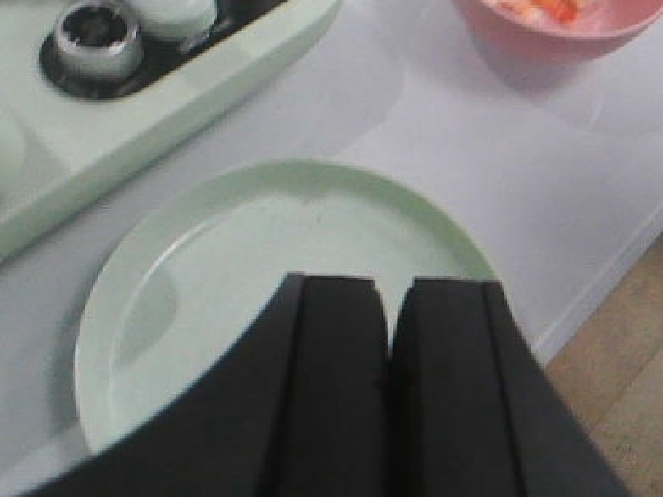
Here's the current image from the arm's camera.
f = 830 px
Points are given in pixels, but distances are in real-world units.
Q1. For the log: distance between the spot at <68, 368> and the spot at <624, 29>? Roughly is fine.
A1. 31 cm

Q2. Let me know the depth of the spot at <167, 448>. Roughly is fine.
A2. 8 cm

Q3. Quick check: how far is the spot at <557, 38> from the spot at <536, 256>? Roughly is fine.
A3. 11 cm

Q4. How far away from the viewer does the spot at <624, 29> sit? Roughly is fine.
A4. 41 cm

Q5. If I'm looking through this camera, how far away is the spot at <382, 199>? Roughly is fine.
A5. 40 cm

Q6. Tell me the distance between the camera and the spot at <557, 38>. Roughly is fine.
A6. 40 cm

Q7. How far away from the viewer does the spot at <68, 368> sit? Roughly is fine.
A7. 37 cm

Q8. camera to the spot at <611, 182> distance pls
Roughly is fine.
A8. 44 cm

